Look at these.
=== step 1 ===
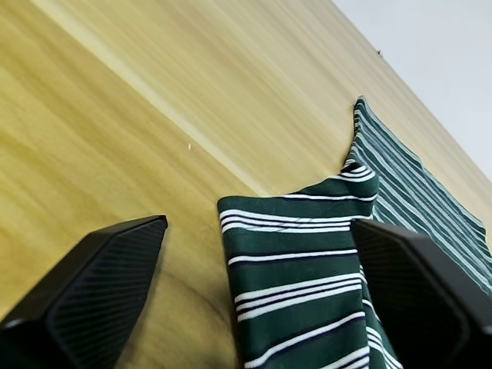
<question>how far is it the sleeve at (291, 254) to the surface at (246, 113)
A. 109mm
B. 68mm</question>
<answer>A</answer>
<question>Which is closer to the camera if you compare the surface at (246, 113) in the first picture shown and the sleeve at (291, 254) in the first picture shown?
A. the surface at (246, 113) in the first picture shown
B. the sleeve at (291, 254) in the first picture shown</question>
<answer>B</answer>
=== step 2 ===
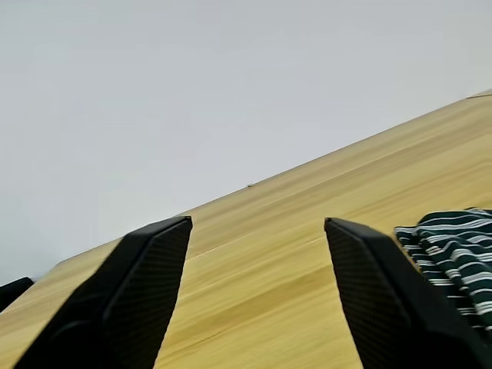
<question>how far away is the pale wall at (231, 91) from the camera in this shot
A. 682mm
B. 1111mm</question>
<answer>A</answer>
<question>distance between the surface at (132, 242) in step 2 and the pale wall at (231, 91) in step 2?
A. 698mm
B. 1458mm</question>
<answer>A</answer>
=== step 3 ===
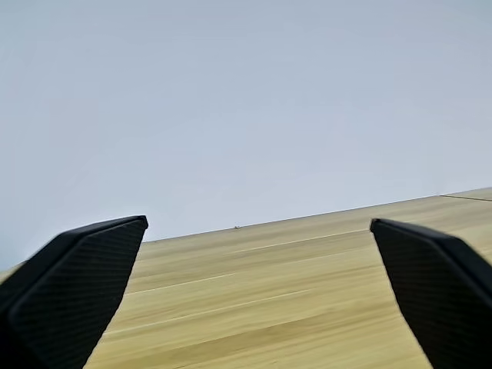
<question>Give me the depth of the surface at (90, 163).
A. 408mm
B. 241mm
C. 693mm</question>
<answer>C</answer>
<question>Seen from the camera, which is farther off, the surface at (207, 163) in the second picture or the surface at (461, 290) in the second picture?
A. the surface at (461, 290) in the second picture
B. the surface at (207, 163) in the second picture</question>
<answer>B</answer>
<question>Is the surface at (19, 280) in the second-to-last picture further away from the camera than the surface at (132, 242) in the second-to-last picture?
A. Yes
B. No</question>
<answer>A</answer>
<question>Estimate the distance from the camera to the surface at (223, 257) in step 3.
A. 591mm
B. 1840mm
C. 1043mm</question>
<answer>A</answer>
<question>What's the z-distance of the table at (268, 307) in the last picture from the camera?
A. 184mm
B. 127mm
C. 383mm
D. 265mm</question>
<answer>C</answer>
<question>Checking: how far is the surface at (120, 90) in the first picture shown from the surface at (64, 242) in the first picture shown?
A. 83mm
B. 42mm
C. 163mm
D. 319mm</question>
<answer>A</answer>
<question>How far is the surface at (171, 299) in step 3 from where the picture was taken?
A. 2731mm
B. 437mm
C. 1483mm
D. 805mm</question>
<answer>B</answer>
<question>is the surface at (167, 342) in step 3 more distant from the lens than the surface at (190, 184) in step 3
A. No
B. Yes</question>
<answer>A</answer>
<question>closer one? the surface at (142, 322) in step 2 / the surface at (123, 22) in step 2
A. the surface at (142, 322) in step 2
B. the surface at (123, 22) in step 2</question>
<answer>A</answer>
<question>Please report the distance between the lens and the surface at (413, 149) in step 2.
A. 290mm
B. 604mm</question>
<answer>B</answer>
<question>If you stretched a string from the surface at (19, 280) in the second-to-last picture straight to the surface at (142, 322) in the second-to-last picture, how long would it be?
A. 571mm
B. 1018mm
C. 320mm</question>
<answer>B</answer>
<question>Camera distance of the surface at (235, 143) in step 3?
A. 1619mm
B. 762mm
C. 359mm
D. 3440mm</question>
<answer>B</answer>
